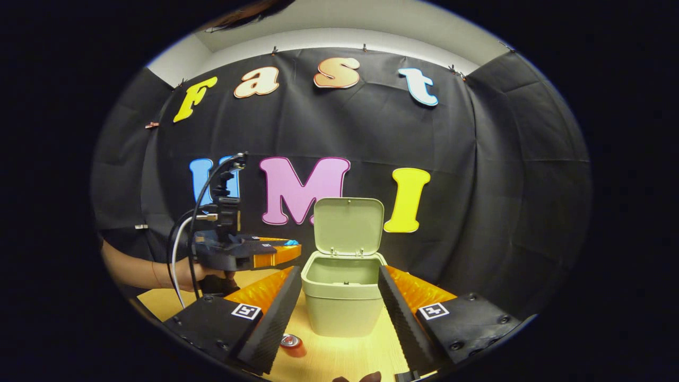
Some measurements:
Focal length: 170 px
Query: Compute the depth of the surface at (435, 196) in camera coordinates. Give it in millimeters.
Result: Approximately 634 mm.
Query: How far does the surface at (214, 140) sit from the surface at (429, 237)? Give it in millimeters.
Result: Straight line: 1107 mm.
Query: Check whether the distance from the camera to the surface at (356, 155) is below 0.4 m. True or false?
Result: False.
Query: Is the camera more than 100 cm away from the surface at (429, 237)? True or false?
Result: False.
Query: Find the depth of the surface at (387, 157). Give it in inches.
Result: Estimated at 23.7 in.
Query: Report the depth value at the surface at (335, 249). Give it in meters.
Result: It's 0.482 m away.
